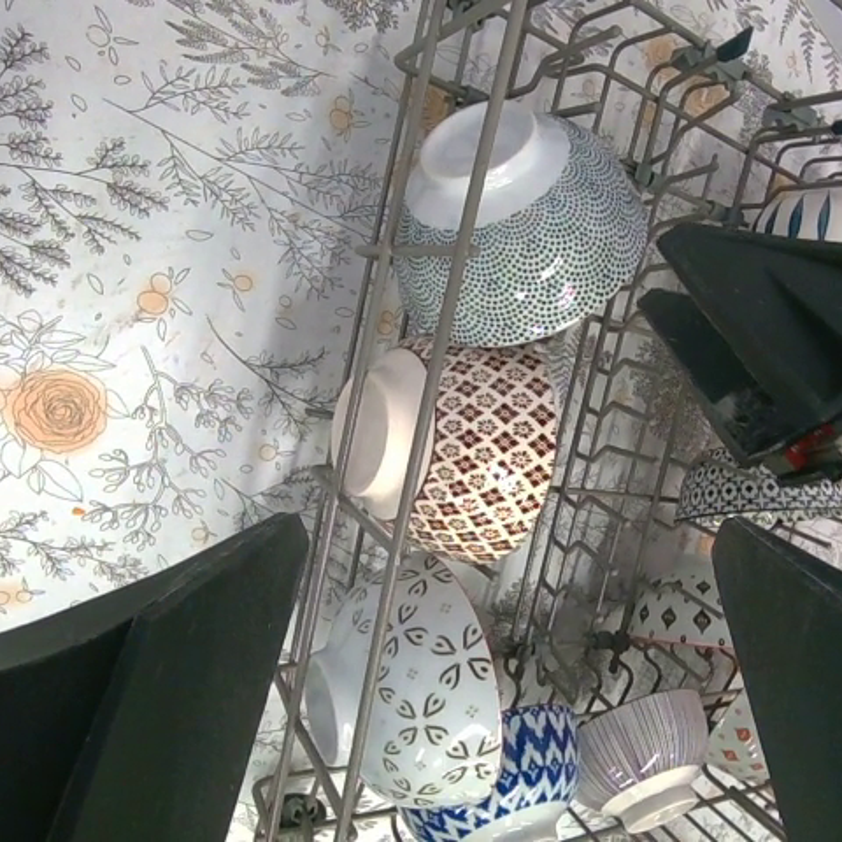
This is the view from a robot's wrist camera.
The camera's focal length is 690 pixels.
* **fingertips → the grey wave-patterned bowl located at (560, 235):** 0.14 metres
* **lateral correction for the blue bowl located at (537, 784):** right
* **the blue bowl located at (537, 784) depth from viewpoint:** 0.36 metres
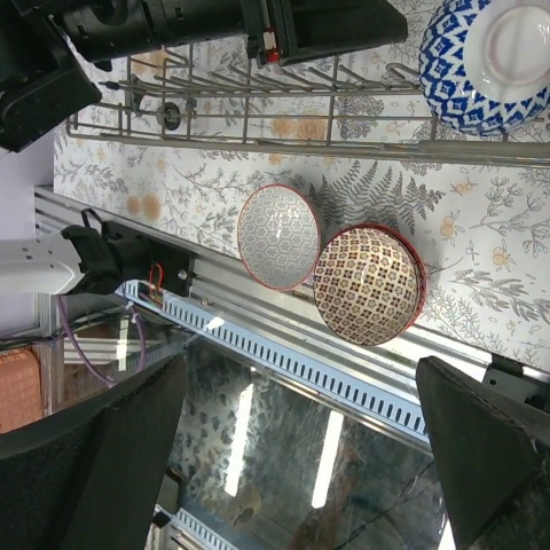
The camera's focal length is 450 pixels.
* **fingertips → the red-rimmed bowl located at (369, 287):** 0.30 metres
* **lateral correction for the blue-and-white bowl located at (494, 56):** right
* **the blue-and-white bowl located at (494, 56) depth from viewpoint:** 0.31 metres
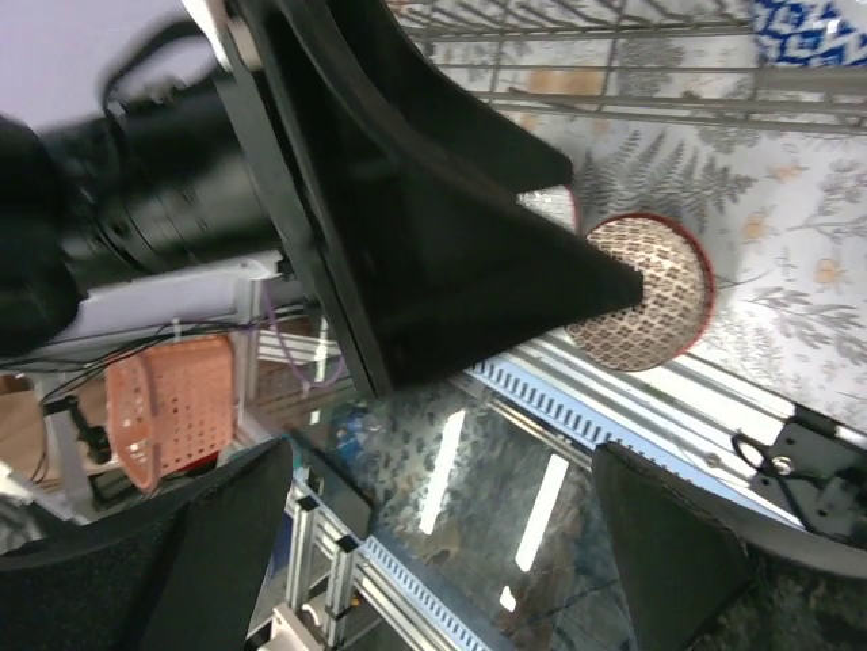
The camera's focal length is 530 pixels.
* **fingertips → the blue-and-white bowl located at (808, 34):** 0.29 metres
